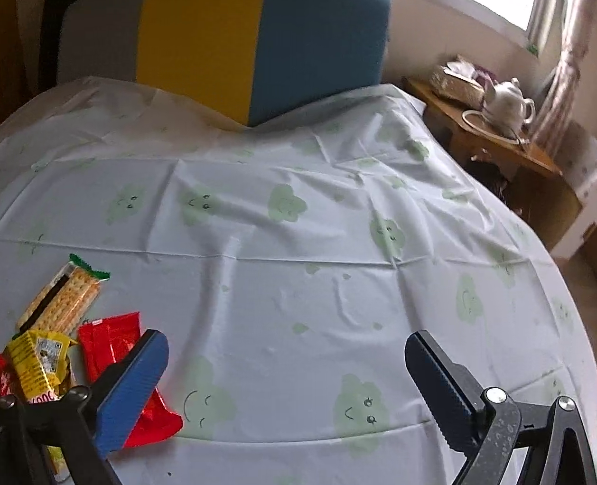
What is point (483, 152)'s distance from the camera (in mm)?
667

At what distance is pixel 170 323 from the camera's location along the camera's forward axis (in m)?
0.221

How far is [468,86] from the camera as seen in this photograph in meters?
0.775

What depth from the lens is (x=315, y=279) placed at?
27.8cm

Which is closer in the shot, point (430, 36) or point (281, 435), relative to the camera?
point (281, 435)

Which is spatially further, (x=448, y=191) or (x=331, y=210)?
(x=448, y=191)

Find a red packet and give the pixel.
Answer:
(113, 342)

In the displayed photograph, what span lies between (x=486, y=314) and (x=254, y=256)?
0.267 metres

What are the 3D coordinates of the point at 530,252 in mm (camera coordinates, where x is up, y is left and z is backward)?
(-14, -376, -361)

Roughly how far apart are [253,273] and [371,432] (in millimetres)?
176

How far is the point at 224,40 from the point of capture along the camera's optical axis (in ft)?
2.196

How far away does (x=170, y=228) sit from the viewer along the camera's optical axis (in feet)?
0.953

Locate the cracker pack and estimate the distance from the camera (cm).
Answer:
(66,295), 19.4 cm

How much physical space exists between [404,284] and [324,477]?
0.661 ft

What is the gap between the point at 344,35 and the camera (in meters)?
0.678

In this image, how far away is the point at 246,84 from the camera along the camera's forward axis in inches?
29.78

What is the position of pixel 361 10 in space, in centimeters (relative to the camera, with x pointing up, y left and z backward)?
(67.0, -19.0, -63.2)

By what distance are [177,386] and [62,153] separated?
1.683 feet

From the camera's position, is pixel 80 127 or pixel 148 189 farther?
pixel 80 127

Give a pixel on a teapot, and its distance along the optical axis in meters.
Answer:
(507,103), 0.674 meters
